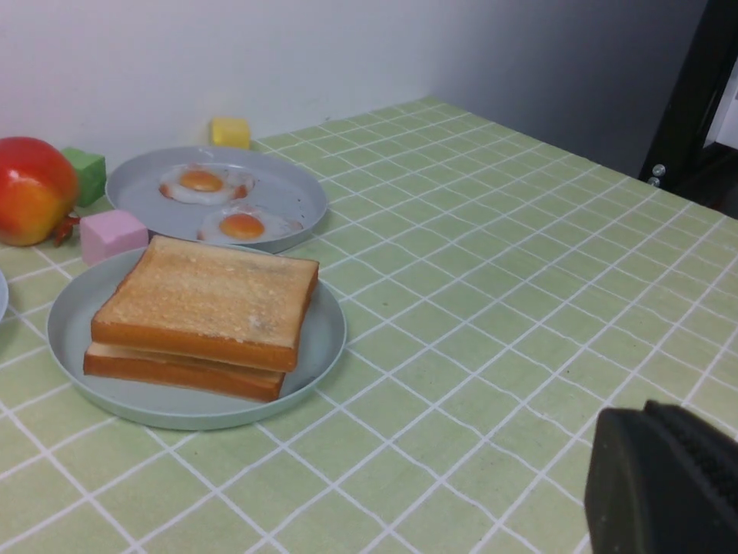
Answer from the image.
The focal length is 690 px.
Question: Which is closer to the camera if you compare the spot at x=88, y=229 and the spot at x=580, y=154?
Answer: The spot at x=88, y=229.

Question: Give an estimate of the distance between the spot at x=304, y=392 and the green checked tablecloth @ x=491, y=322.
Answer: 18.0 cm.

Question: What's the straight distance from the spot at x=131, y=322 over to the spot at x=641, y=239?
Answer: 51.8 cm.

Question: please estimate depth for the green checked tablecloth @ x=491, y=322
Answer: 53.3 cm.

